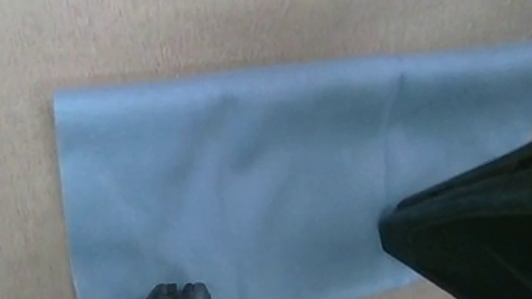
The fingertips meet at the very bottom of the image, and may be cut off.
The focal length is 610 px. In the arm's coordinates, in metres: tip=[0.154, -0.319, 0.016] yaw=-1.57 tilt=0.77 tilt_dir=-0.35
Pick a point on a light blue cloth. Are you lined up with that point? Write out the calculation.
Light blue cloth: pixel (247, 182)
Going straight down, the gripper lands at: (172, 291)
Offset right in the image ≈ 0.020 m
Offset up in the image ≈ 0.027 m
Image right, in the arm's axes = (cos(yaw), sin(yaw)) = (cos(-1.57), sin(-1.57)) = (0.001, -1.000)
Image up, in the arm's axes = (-sin(yaw), cos(yaw)) = (1.000, 0.001)
Move = offset right × image right + offset up × image up = 0.020 × (0.001, -1.000) + 0.027 × (1.000, 0.001) = (0.027, -0.020) m
New position = tip + move = (0.154, -0.319) + (0.027, -0.020) = (0.181, -0.339) m
Distance to move = √(0.027² + (-0.020)²) = 0.034 m
Lined up (within 0.02 m)? 0.034 ≥ 0.02, so no
